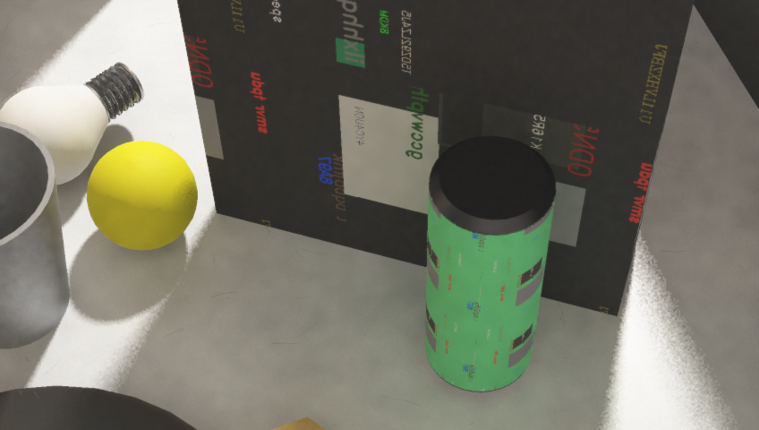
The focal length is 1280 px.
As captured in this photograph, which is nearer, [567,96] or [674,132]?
[567,96]

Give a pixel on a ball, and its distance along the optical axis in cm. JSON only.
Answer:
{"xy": [141, 195], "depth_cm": 63.6}

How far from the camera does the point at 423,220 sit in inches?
25.08

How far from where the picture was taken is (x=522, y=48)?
0.526m

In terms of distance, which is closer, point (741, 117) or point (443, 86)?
point (443, 86)

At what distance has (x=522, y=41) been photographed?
52.3cm

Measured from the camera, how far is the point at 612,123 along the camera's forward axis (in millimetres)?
542

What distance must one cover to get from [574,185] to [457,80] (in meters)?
0.076

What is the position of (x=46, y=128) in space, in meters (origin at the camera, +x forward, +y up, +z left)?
(0.666, 0.045, 0.173)

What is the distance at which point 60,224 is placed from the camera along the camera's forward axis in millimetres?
613

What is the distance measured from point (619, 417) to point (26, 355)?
0.294 meters

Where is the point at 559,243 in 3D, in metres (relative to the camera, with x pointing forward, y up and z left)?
(0.616, -0.014, -0.087)

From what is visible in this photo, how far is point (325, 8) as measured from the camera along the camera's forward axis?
0.544m

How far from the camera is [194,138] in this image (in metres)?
0.726

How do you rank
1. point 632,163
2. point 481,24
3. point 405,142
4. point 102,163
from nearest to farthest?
point 481,24 < point 632,163 < point 405,142 < point 102,163

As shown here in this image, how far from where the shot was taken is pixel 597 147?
1.825ft

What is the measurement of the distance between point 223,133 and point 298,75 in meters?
0.069

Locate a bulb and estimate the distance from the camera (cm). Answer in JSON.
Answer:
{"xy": [73, 116], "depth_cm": 67.6}

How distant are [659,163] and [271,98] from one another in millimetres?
234
